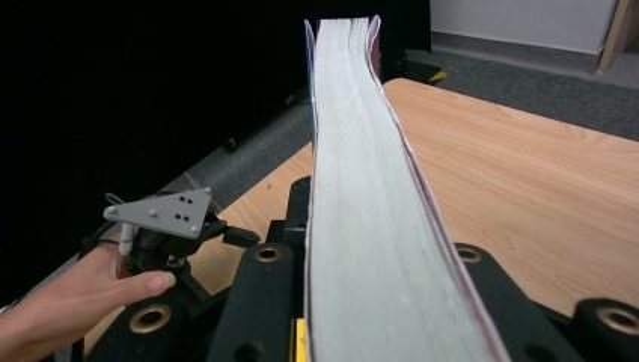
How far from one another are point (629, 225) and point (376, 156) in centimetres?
33.1

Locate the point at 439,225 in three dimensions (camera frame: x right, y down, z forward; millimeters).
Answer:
(28, 10, 75)

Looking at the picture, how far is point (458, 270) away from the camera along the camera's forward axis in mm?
66

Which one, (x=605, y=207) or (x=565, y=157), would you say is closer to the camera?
(x=605, y=207)

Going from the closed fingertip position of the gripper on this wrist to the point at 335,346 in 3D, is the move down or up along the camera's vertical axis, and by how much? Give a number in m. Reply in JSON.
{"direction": "down", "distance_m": 0.021}

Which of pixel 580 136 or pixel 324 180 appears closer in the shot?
pixel 324 180

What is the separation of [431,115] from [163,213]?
1.226 feet

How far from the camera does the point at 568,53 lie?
125.9 centimetres

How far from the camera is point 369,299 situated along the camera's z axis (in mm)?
62

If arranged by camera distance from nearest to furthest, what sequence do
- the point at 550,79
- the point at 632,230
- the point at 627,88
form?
the point at 632,230
the point at 627,88
the point at 550,79

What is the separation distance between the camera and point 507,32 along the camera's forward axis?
1398 millimetres

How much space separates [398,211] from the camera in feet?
0.256

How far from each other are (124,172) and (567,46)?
1790mm

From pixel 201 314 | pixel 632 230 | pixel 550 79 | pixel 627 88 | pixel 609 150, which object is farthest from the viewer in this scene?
pixel 550 79

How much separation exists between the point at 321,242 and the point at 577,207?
0.350 m

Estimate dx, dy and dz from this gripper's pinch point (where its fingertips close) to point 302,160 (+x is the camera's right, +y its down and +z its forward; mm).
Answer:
(-33, -37, 384)

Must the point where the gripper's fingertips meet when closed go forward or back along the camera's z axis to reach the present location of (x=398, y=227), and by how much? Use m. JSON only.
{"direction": "back", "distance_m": 0.037}

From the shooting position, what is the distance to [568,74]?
127.2 centimetres

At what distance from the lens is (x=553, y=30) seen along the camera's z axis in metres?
1.257

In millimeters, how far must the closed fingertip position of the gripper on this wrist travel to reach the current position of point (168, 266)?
250

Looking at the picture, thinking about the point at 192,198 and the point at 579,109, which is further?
the point at 579,109

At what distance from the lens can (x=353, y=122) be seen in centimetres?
10.4

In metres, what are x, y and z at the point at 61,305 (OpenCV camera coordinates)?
(-0.218, 0.106, 0.276)

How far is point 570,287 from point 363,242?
295mm

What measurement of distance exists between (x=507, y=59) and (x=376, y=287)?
1.715 meters

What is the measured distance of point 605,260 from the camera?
27.8 centimetres

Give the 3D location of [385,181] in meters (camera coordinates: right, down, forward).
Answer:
(0.017, 0.000, 0.085)
